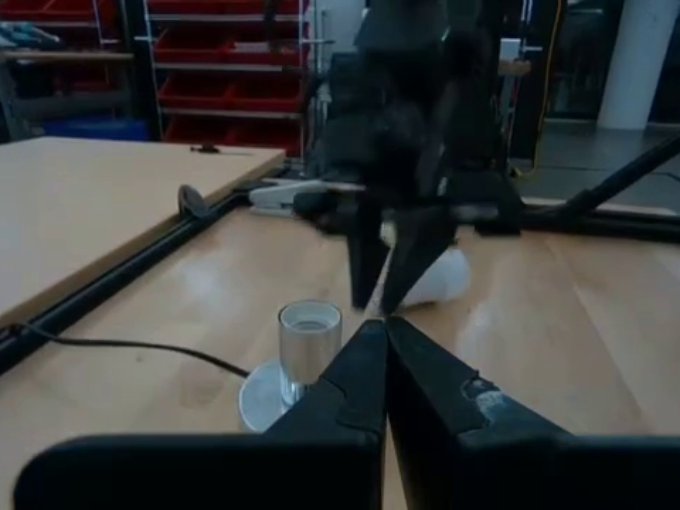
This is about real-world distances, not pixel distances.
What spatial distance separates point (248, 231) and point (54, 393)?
0.345 metres

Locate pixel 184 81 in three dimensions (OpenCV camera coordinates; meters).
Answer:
(-1.222, -1.368, 3.614)

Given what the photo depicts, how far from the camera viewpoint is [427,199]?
0.320 meters

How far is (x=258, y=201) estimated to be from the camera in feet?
2.331

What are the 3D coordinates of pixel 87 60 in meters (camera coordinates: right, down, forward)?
(-1.947, -1.501, 3.519)

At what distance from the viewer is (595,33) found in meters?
4.882

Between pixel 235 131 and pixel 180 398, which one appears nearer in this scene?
pixel 180 398

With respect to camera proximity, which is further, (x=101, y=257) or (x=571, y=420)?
(x=101, y=257)

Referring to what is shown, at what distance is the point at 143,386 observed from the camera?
0.337 metres

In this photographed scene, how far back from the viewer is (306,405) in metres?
0.065

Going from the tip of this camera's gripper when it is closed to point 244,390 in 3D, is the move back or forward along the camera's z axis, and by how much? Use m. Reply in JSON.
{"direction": "forward", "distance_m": 0.196}

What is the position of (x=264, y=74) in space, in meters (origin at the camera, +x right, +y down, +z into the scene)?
(-0.576, -1.374, 3.492)

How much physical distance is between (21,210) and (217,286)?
0.411m

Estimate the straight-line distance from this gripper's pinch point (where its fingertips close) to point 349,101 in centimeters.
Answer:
24.3

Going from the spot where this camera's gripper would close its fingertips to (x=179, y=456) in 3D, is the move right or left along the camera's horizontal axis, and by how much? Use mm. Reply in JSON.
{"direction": "left", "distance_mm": 23}

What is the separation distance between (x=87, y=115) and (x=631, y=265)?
399.8 centimetres

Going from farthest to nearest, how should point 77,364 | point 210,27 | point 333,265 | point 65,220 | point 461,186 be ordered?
point 210,27, point 65,220, point 333,265, point 77,364, point 461,186

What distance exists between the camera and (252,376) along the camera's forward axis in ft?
1.035

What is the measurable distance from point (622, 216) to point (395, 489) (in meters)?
0.592

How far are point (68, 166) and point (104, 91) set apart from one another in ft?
10.835

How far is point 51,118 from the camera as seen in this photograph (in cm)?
333.4

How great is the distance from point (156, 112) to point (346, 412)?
4088 mm

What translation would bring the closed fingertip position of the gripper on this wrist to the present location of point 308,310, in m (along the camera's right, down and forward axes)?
(-0.031, 0.016, 0.182)

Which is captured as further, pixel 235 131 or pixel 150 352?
pixel 235 131

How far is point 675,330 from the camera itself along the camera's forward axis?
0.422 m

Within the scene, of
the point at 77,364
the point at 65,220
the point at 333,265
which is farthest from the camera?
the point at 65,220

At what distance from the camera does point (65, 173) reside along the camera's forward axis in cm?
89.4
